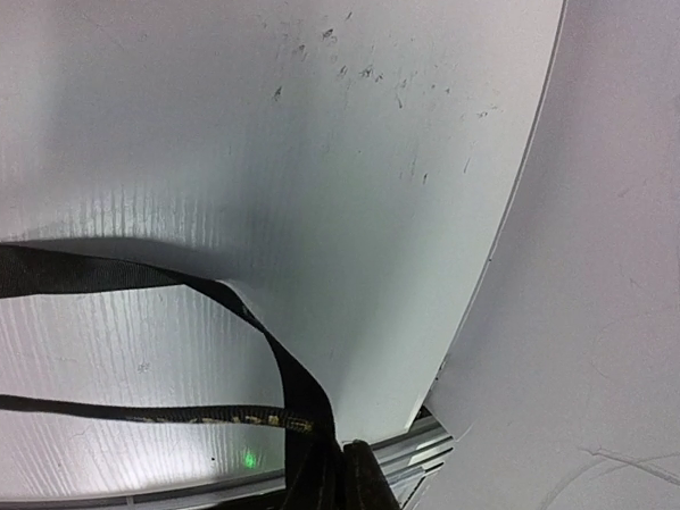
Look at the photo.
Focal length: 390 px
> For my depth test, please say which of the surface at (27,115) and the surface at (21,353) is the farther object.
surface at (21,353)
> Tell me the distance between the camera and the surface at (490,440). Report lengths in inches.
11.8
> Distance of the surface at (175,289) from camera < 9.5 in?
yep
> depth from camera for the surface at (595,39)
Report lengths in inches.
7.6
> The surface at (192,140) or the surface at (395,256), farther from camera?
surface at (395,256)
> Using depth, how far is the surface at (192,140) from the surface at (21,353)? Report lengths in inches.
5.3
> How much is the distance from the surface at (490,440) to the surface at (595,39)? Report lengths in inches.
12.8
